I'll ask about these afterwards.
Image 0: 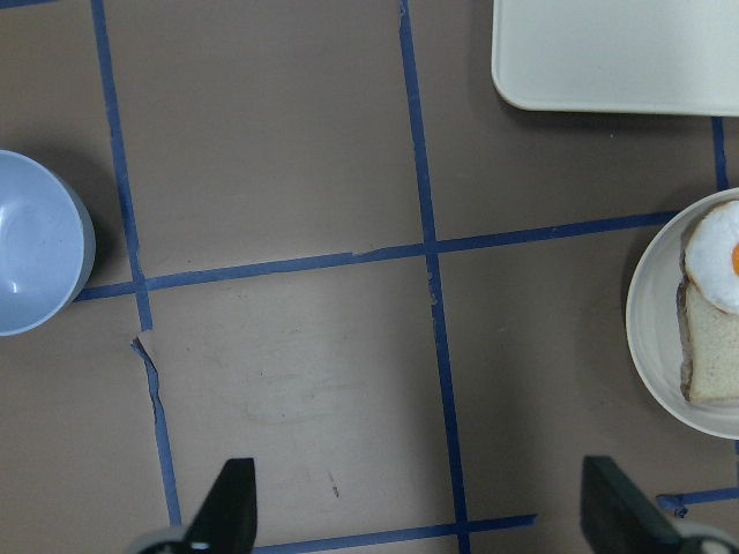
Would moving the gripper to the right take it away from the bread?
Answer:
No
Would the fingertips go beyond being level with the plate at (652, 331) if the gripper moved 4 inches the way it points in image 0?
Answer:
No
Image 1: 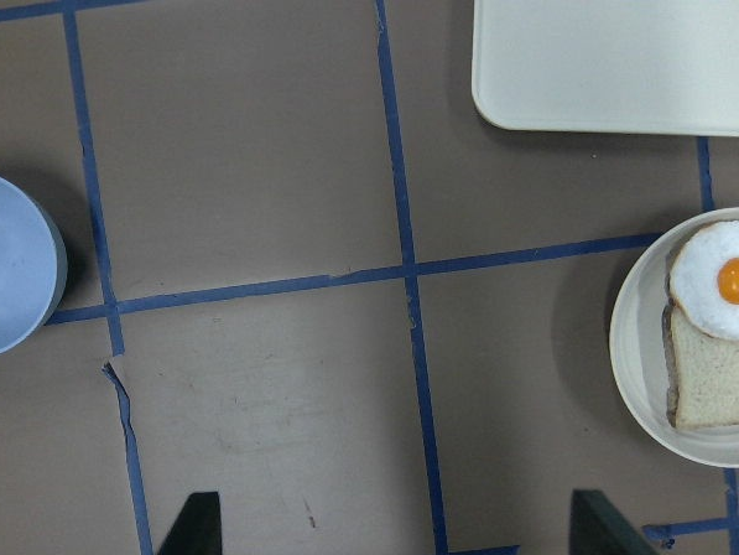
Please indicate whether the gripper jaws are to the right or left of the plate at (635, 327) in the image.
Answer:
left
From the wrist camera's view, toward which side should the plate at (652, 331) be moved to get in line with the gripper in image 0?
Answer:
left
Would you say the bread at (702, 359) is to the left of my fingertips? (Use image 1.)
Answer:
No
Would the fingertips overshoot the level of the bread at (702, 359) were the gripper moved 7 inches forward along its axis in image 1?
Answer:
No
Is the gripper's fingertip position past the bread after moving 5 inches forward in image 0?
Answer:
No
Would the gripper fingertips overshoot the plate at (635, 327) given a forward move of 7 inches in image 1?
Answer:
No
